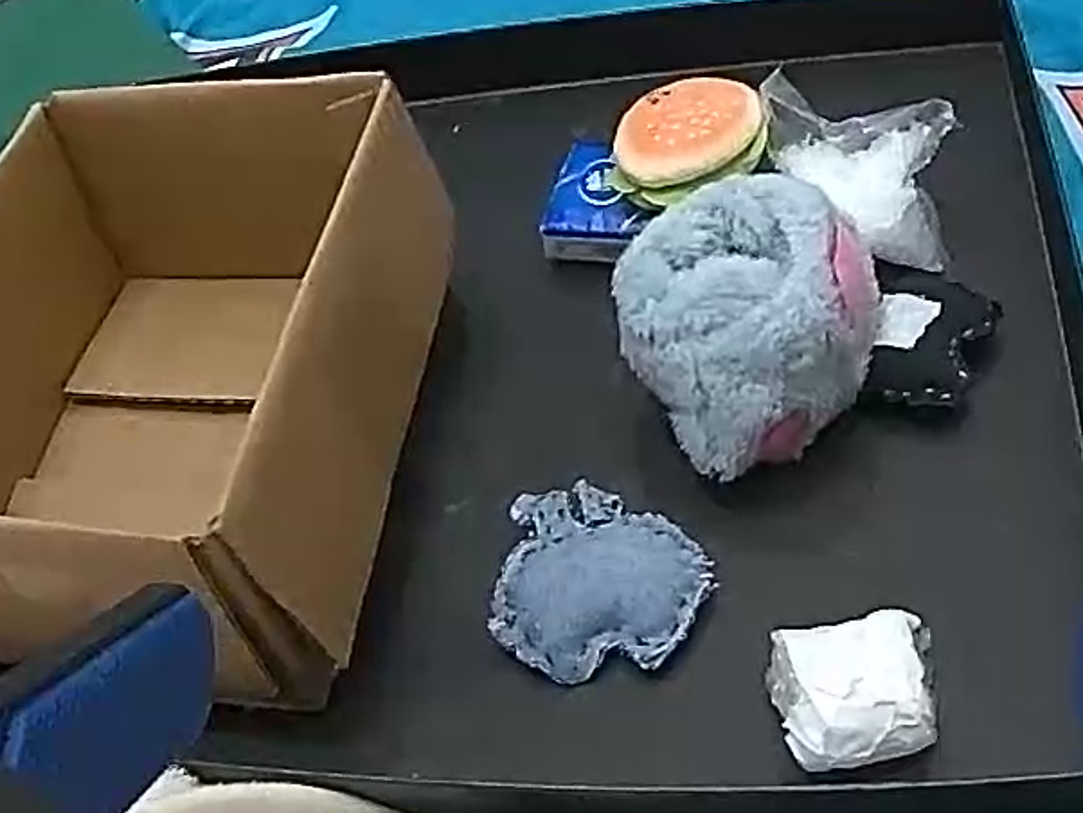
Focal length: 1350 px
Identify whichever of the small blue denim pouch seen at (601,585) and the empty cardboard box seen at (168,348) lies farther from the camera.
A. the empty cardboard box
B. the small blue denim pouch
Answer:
A
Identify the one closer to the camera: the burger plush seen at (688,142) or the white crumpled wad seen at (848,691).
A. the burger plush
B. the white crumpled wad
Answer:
B
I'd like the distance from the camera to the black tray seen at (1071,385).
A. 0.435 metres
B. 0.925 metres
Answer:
A
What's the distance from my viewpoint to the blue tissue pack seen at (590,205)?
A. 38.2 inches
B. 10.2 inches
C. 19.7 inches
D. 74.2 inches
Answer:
C
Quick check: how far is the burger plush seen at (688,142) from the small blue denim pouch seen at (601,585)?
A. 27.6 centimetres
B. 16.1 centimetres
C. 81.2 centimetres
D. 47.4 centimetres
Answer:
B
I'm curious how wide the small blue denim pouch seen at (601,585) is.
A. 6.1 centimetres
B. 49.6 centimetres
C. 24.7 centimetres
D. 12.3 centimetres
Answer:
A
